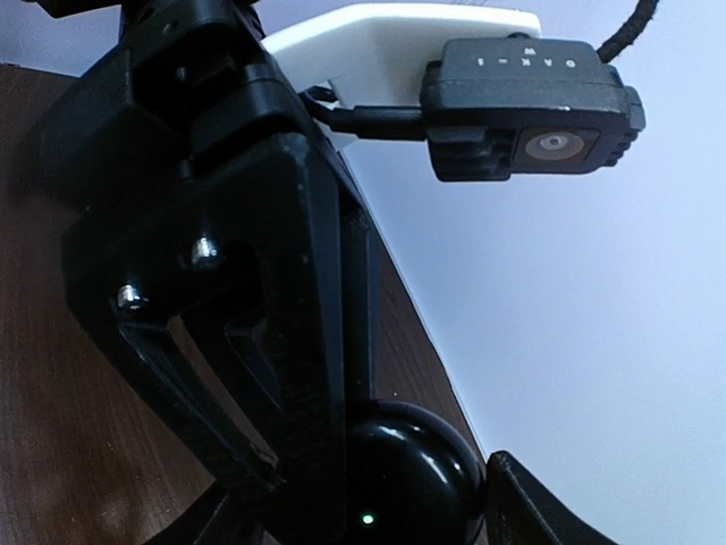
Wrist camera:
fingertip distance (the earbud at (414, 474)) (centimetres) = 2
